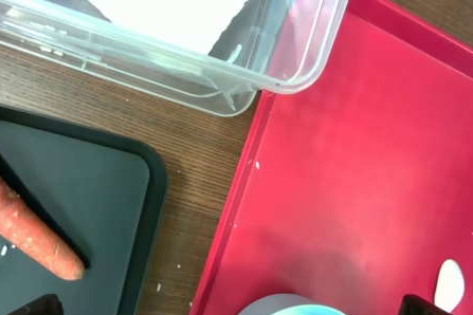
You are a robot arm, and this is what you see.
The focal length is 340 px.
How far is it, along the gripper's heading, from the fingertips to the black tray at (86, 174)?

approximately 15.0 cm

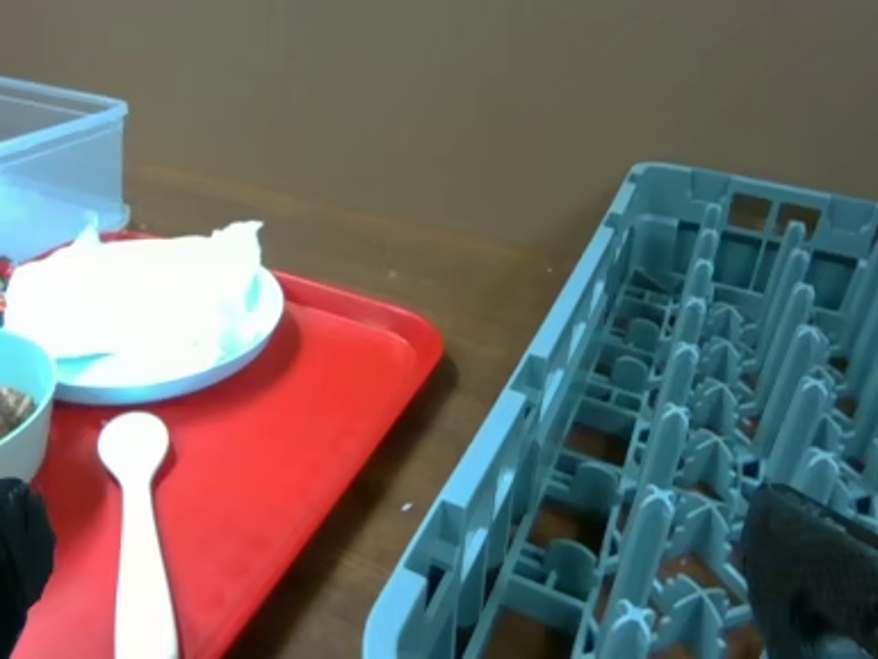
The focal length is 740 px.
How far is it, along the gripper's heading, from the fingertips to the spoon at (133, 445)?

approximately 22.4 cm

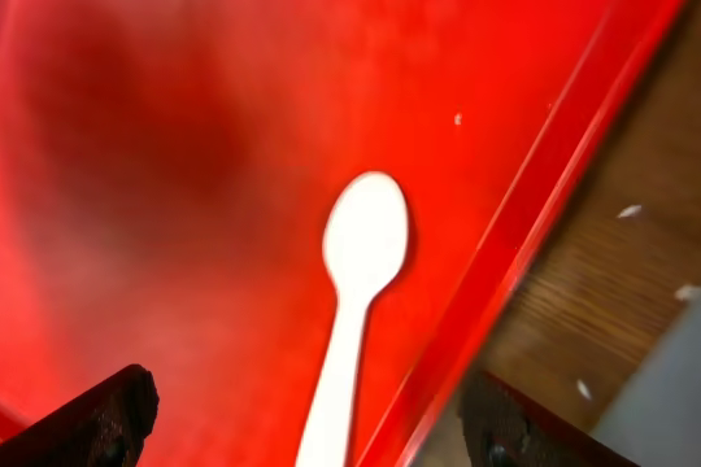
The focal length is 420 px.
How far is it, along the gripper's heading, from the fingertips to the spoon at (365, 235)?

approximately 8.6 cm

